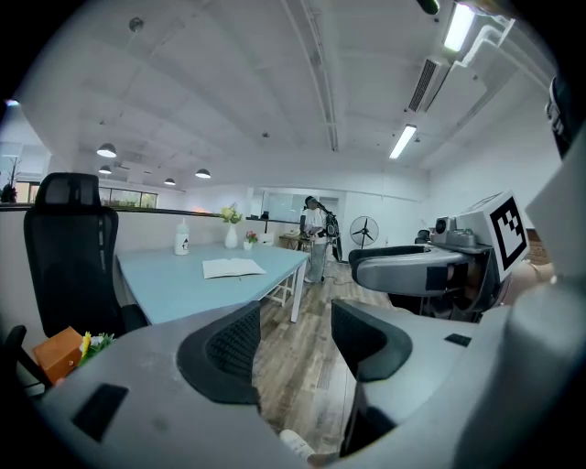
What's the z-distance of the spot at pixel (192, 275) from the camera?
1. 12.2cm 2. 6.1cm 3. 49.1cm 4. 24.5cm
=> 3.
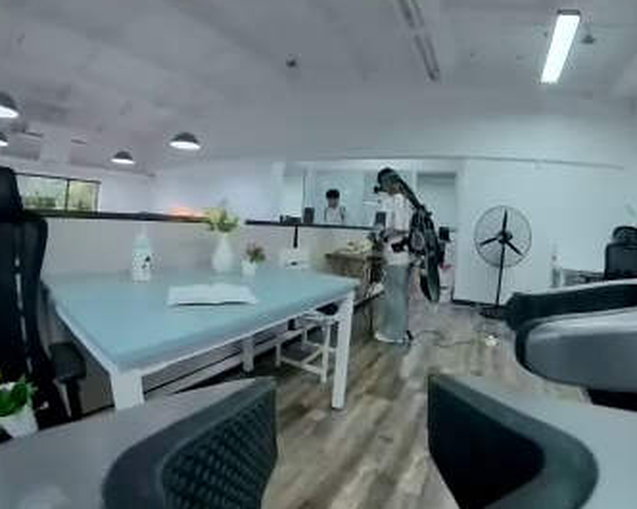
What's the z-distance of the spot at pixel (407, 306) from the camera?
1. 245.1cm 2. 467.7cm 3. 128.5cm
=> 1.
